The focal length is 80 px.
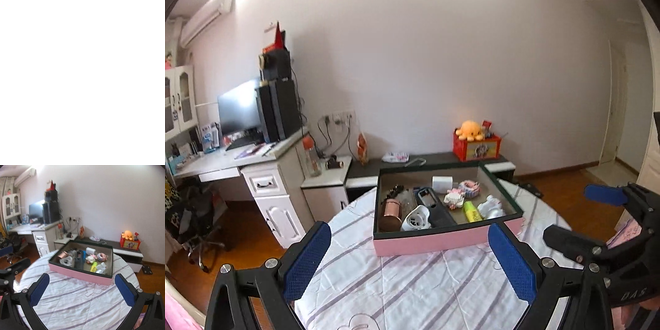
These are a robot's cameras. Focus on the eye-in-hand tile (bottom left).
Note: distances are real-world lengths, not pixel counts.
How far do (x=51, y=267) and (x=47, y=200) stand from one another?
117.4 centimetres

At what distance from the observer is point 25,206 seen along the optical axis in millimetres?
1476

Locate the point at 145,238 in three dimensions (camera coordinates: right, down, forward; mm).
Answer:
(1175, -191, 1118)

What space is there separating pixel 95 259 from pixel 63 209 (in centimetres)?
127.5

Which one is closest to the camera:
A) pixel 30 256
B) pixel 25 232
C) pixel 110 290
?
pixel 110 290

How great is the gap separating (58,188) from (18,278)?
5.985 feet

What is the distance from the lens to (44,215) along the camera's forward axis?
3.558 feet

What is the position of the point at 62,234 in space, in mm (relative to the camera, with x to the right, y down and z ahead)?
(-328, -216, 1289)

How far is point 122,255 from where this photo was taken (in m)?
1.024

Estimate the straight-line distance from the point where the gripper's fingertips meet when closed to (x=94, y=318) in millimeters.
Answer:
178

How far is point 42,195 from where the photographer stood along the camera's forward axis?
1.246 meters

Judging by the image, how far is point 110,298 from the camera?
221 mm

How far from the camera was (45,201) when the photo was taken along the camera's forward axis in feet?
3.283

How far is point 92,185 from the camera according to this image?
974mm

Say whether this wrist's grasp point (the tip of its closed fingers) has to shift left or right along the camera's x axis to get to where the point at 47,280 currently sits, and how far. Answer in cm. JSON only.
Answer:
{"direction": "left", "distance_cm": 5.0}

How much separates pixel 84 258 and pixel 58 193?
4.607 ft

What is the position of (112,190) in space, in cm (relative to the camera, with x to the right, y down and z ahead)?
(47.0, -91.0, 94.0)

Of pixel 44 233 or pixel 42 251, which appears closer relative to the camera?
pixel 44 233

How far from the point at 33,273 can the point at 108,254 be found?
1.413 feet

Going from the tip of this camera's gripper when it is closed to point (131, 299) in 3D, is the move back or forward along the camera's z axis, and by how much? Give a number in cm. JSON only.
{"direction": "back", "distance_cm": 6.6}

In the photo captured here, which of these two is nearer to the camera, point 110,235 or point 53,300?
point 53,300

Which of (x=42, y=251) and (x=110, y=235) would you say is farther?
(x=110, y=235)

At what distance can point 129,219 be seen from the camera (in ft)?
3.553

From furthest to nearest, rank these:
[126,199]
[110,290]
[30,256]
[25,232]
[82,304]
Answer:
[30,256]
[25,232]
[126,199]
[110,290]
[82,304]

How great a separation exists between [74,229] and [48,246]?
0.586m

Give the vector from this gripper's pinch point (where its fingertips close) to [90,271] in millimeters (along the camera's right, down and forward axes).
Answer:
(30, 44, 144)

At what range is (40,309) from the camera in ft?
0.565
